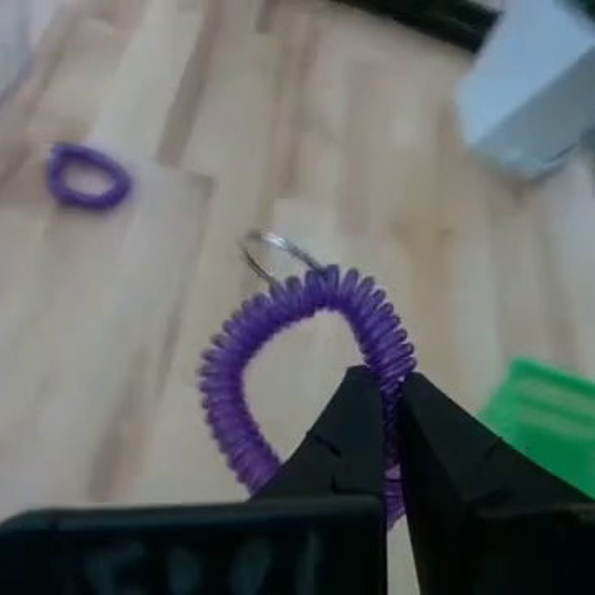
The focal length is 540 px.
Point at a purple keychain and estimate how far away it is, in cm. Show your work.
Location: (70, 154)
Edges: (47, 170), (132, 186)
Apparent size = sqrt((132 - 47)^2 + (186 - 170)^2) = 86 px
Real size: about 5.4 cm
Distance = focal length * real size / apparent size = 540 * 5.4 / 86 = 33.9 cm
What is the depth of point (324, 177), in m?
0.425
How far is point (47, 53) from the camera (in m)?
0.402
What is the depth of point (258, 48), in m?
0.481
